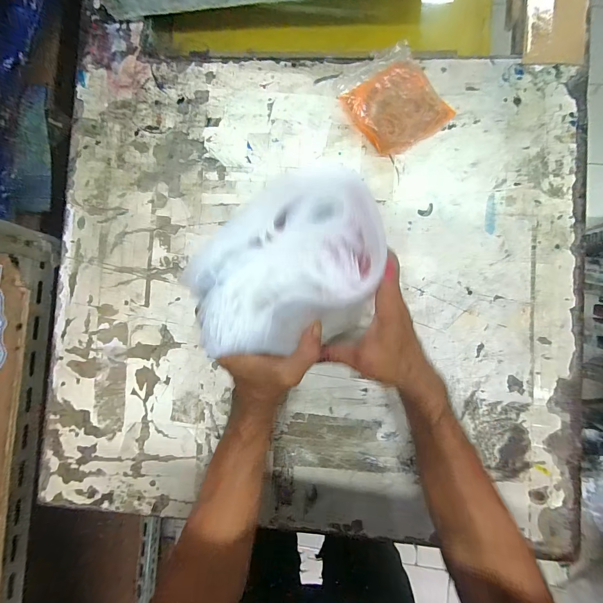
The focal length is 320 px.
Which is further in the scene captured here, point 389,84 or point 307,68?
point 307,68

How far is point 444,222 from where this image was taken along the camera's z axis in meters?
0.43

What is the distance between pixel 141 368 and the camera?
1.479 feet

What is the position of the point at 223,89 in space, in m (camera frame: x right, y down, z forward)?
(-0.111, -0.301, 0.459)

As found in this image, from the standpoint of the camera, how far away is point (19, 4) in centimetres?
58.7

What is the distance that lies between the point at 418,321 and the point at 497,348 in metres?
0.10

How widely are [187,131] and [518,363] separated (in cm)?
54.8

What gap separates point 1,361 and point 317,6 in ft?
2.27

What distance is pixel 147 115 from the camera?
1.531 feet

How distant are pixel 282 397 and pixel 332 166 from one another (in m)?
0.32

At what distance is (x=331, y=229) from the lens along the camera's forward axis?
231mm

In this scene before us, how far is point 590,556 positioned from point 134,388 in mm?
1472

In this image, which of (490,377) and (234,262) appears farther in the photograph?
(490,377)

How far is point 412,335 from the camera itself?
1.040 feet

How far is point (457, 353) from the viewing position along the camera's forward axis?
421 mm

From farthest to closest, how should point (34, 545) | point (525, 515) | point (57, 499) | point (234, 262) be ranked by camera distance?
point (34, 545)
point (57, 499)
point (525, 515)
point (234, 262)

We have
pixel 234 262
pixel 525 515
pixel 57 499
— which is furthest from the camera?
pixel 57 499

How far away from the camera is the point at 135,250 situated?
1.504 feet

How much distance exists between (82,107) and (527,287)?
668mm

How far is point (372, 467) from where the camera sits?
16.48 inches

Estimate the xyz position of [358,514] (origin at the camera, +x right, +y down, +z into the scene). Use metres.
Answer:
(0.073, 0.276, 0.418)

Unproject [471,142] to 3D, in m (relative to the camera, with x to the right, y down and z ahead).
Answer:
(0.226, -0.211, 0.427)

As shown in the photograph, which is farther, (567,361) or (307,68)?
(307,68)
